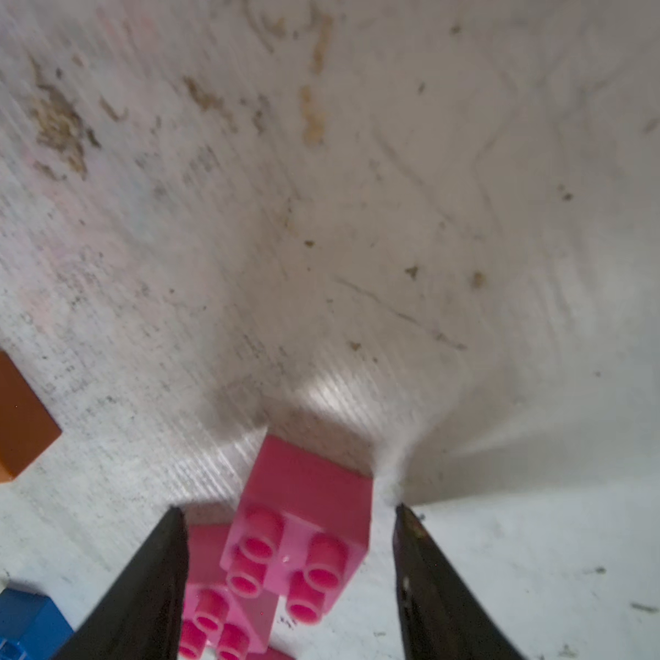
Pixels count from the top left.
Looking at the pink brick at (x=298, y=539), how wide is it?
31mm
How far away from the viewer does the pink brick at (x=298, y=539) sit?
87mm
